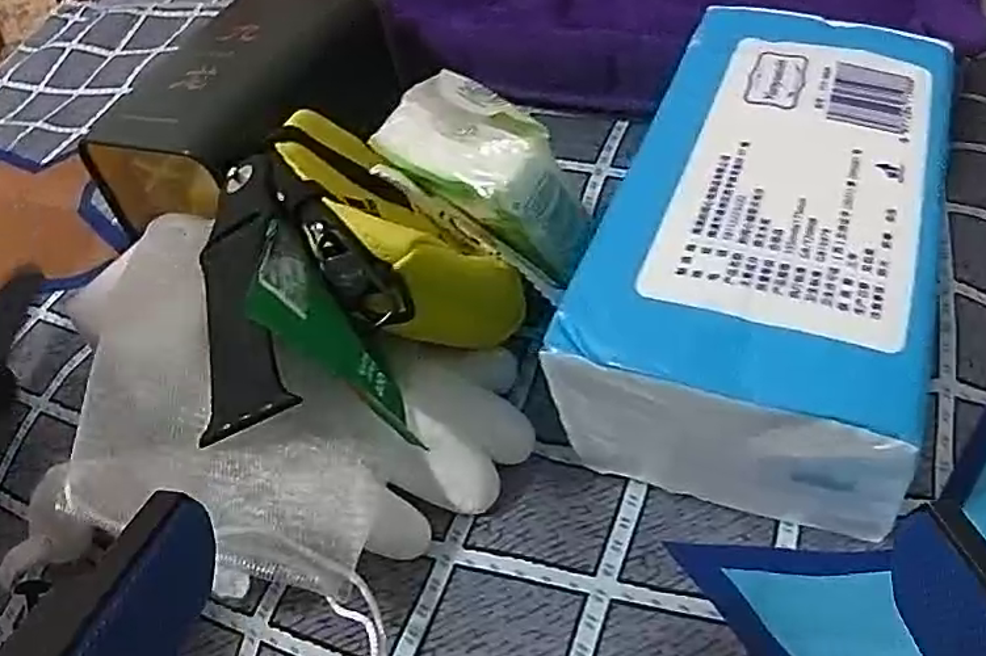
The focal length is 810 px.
Operator: Tell me which way the blue tissue pack should move sideways to be centred in the frame.
(A) right
(B) left
Robot: B
Operator: Is the blue tissue pack narrow enough for gripper fingers that max out at 0.04 metres?
(A) No
(B) Yes
Robot: A
